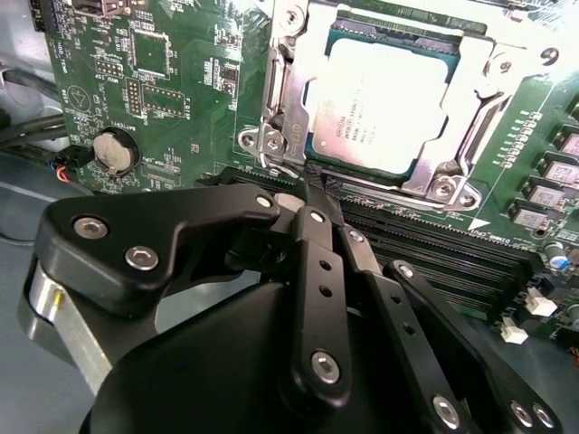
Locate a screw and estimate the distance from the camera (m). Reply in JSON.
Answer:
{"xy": [272, 143], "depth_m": 0.148}

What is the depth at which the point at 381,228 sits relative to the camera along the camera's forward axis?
16.0cm

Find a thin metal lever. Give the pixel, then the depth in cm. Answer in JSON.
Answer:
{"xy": [274, 87], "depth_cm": 13.3}

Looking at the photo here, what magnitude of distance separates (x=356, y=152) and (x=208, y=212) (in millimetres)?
69

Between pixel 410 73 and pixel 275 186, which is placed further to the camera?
pixel 275 186

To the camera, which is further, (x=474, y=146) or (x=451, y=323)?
(x=474, y=146)

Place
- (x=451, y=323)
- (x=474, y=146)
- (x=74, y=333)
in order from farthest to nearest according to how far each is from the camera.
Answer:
(x=474, y=146)
(x=451, y=323)
(x=74, y=333)

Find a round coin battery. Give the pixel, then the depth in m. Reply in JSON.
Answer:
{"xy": [115, 152], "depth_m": 0.171}

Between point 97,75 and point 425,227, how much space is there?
0.159m

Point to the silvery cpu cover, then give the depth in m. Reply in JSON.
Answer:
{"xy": [470, 94], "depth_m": 0.117}

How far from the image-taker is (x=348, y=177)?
0.145 meters

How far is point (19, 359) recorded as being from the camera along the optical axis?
131mm

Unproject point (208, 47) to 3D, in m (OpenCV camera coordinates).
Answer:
(-0.031, -0.065, 0.137)

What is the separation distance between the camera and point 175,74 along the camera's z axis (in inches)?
5.80

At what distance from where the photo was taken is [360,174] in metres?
0.146

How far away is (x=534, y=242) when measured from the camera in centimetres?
14.7

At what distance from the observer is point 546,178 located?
0.125 meters

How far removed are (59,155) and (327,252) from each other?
0.486 ft

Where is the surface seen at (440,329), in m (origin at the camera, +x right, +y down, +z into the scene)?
(0.042, 0.032, 0.099)

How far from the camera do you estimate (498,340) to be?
0.171 m

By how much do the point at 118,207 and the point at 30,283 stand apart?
2.3cm
